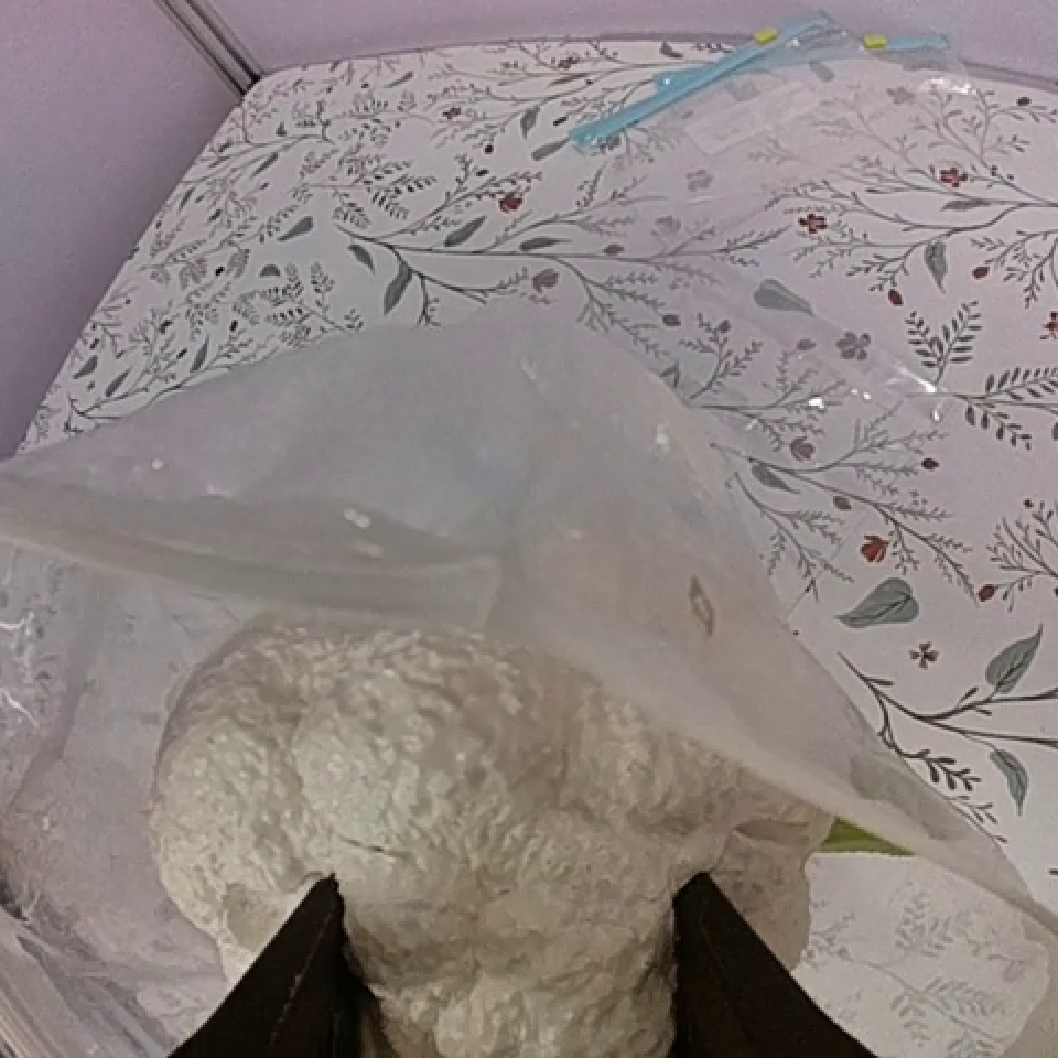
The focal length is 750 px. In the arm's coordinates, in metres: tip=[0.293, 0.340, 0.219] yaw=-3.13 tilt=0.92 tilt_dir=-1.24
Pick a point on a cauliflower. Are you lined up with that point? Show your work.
Cauliflower: at (455, 816)
Spot straight below the gripper: (511, 910)
Error right in the image ≈ 0.002 m
Error up in the image ≈ 0.013 m
Image right, in the arm's axes = (cos(yaw), sin(yaw)) = (cos(-3.13), sin(-3.13)) = (-1.000, -0.012)
Image up, in the arm's axes = (-sin(yaw), cos(yaw)) = (0.012, -1.000)
Move = error right × image right + error up × image up = 0.002 × (-1.000, -0.012) + 0.013 × (0.012, -1.000) = (-0.002, -0.013) m
Target = tip + move = (0.293, 0.340) + (-0.002, -0.013) = (0.291, 0.327) m
Distance to move = √((-0.002)² + (-0.013)²) = 0.013 m
Lined up (within 0.02 m)? 0.013 < 0.02, so yes
